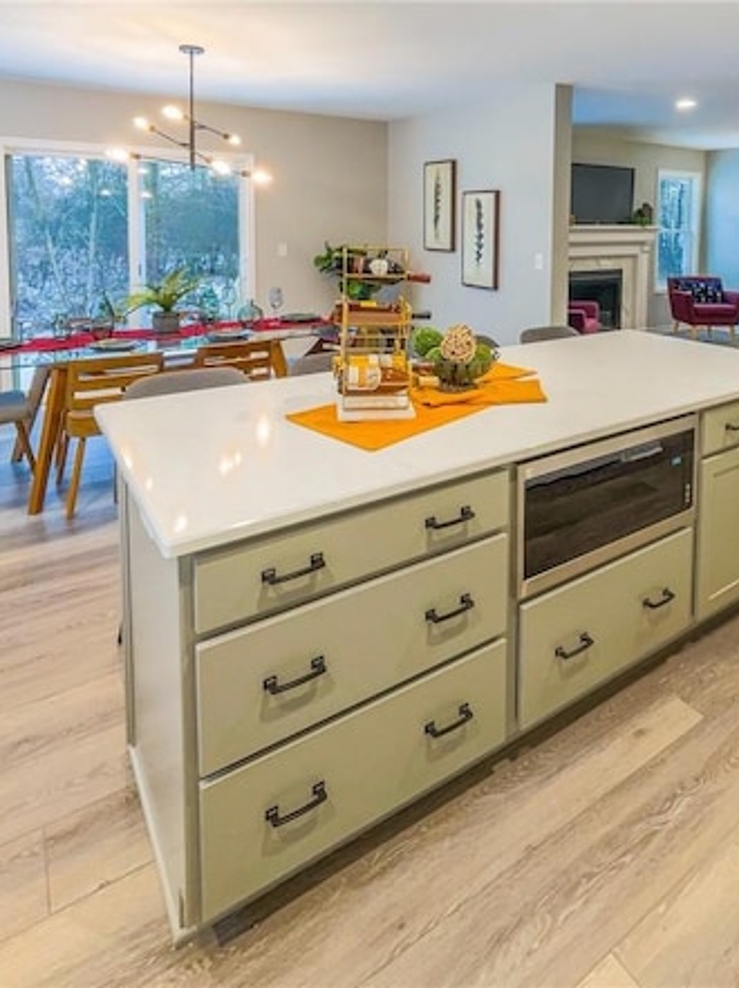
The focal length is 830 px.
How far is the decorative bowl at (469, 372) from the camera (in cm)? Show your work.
Edges: (433, 373), (497, 360)
Physical span ≈ 19.0 cm
Span in the image = √((497 − 433)² + (373 − 360)²) = 65 px
Distance = focal length × physical span / span in the image = 830 × 19.0 / 65 = 242.6 cm
